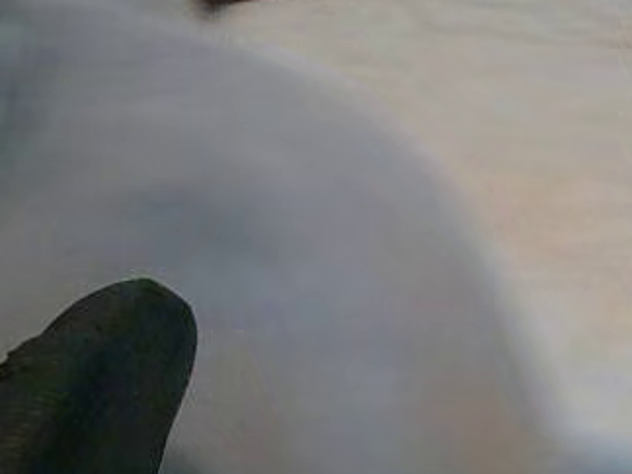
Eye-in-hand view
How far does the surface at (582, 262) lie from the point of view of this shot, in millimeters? 484 millimeters.
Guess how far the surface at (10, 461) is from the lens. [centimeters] 6.5 centimeters.
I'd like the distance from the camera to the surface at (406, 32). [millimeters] 894 millimeters.
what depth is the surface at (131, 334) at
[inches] 3.5 inches.
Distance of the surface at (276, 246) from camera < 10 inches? Yes.
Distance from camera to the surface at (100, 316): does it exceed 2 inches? Yes.
